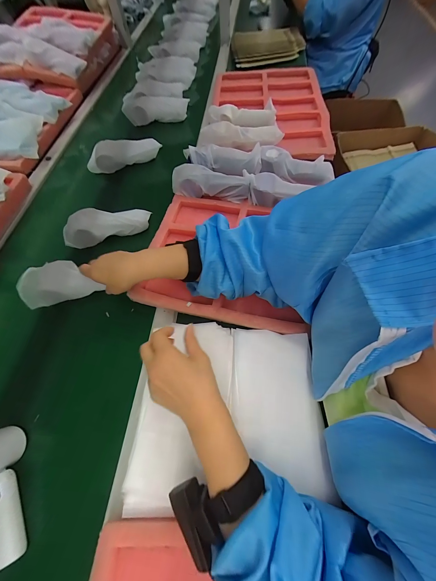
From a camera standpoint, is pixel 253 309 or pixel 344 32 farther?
pixel 344 32

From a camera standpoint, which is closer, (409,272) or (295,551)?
(409,272)

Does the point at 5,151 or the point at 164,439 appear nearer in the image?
the point at 164,439

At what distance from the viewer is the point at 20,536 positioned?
29.7cm

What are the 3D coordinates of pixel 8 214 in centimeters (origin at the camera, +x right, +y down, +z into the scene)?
(-49.9, -18.1, 55.8)

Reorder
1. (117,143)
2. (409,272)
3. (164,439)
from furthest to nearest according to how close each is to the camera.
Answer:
(117,143) → (164,439) → (409,272)

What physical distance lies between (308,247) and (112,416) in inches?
17.66

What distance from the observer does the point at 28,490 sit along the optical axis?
0.349m

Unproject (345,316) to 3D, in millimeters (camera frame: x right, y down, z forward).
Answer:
(138, 28, 253)

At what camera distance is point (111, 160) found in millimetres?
599

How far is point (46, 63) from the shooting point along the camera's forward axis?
71.5 centimetres

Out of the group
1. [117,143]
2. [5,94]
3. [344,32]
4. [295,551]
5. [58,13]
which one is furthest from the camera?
[344,32]

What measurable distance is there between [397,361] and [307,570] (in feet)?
0.621

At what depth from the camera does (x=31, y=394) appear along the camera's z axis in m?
0.408

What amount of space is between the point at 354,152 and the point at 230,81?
23.75 inches

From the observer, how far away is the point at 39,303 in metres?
0.434

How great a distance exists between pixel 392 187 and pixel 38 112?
917 mm

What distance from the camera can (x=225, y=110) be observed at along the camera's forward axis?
62.6cm

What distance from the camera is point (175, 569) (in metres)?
0.281

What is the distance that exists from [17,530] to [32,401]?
6.65 inches

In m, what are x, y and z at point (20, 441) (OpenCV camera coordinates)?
(-0.293, 0.224, 0.347)

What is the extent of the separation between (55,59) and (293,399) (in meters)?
1.120

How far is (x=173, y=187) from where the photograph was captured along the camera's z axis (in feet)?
1.747
